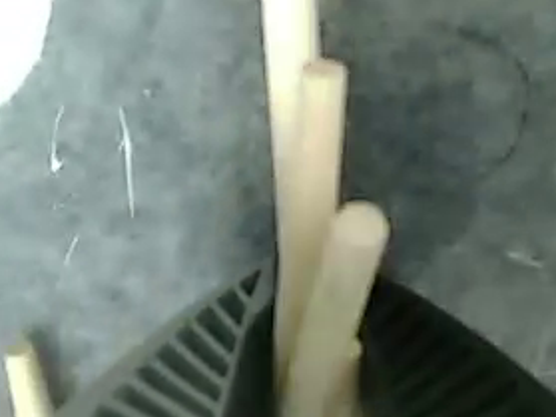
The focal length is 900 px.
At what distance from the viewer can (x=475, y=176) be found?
11.4cm

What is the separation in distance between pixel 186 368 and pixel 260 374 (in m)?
0.011

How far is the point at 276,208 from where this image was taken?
0.378 feet

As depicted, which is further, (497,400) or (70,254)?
(70,254)

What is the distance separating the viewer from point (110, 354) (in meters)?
0.127

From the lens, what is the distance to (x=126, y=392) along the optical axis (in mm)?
101

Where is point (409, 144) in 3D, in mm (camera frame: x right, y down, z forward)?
(17, -8, 112)

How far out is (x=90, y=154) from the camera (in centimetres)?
11.4

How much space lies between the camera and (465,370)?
4.08 inches

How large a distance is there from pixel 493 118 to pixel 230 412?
0.154 ft

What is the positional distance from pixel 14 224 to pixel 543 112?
0.224ft

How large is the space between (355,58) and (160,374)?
0.043 meters

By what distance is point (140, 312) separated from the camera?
0.407 feet

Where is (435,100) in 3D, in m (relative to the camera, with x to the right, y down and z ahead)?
(0.019, -0.013, 0.110)

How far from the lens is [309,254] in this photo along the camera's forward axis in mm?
106

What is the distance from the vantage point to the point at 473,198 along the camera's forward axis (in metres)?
0.116

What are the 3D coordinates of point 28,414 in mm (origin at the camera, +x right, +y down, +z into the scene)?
(-33, 27, 128)

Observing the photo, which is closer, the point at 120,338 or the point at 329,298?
the point at 329,298

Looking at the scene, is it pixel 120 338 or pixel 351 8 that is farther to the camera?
pixel 120 338

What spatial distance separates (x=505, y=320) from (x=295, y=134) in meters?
0.043
